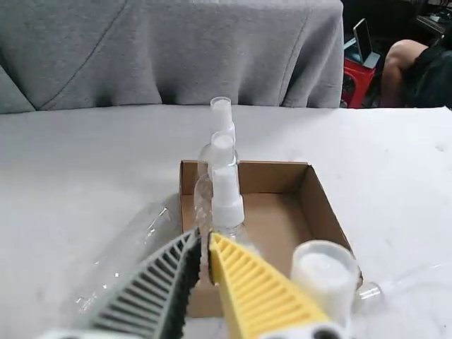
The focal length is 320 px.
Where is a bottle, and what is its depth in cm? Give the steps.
Pixel: (228, 212)
Edges: (212, 216), (243, 209)
Size in the image = √((243 − 212)² + (216 − 209)²) = 32 px
True size ≈ 2.2 cm
Distance from the camera = focal length × true size / size in the image = 320 × 2.2 / 32 = 22.0 cm
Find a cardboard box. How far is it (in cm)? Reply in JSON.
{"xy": [289, 212], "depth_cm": 38.3}
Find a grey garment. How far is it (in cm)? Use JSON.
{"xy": [74, 53], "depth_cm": 39.9}
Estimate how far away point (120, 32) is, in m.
0.392
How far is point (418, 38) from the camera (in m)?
1.572
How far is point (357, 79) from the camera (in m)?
1.518
